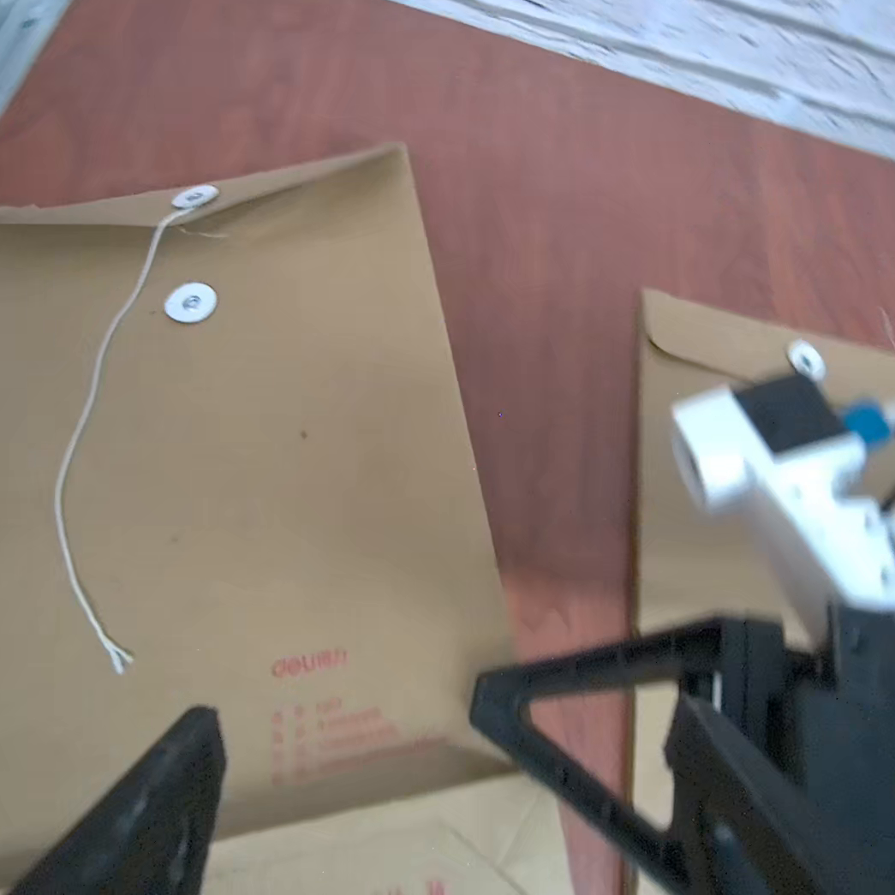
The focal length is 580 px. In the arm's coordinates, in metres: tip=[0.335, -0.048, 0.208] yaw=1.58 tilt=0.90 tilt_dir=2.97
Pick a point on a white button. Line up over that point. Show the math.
White button: pixel (188, 304)
Where the gripper would land: (362, 689)
Gap right in the picture ≈ -0.105 m
Gap up in the picture ≈ 0.181 m
Picture right, in the arm's axes = (cos(yaw), sin(yaw)) = (cos(1.58), sin(1.58)) = (-0.009, 1.000)
Picture up, in the arm's axes = (-sin(yaw), cos(yaw)) = (-1.000, -0.009)
Move = gap right × picture right + gap up × picture up = -0.105 × (-0.009, 1.000) + 0.181 × (-1.000, -0.009) = (-0.180, -0.107) m
Goal = tip + move = (0.335, -0.048) + (-0.180, -0.107) = (0.155, -0.155) m
Length of the move = √((-0.180)² + (-0.107)²) = 0.209 m
Lined up before moving (within 0.02 m)? 0.209 ≥ 0.02, so no
